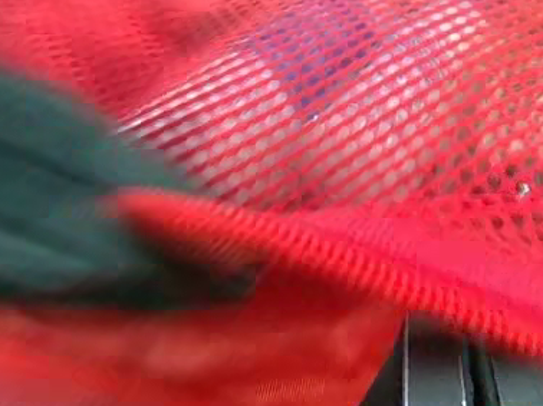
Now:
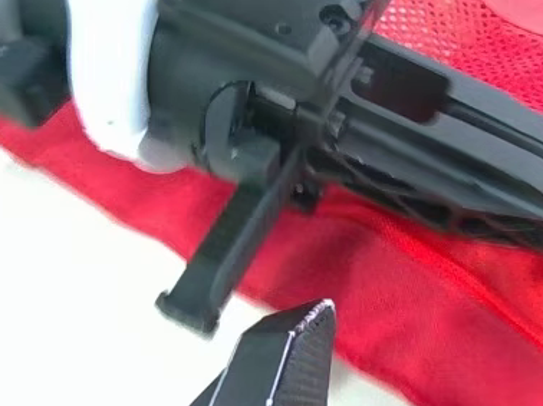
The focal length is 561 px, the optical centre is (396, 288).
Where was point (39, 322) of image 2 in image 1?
out of view
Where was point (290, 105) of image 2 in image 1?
out of view
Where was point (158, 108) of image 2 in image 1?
out of view
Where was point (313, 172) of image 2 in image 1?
out of view
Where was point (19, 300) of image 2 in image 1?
out of view
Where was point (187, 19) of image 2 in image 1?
out of view
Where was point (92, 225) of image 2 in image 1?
out of view
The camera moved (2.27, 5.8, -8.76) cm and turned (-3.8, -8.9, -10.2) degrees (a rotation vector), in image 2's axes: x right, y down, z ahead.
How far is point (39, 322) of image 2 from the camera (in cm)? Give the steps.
In image 1: out of view, so can't triangulate
Estimated depth ≈ 16.7 cm
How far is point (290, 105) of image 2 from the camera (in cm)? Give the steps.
In image 1: out of view, so can't triangulate
Estimated depth ≈ 11.3 cm
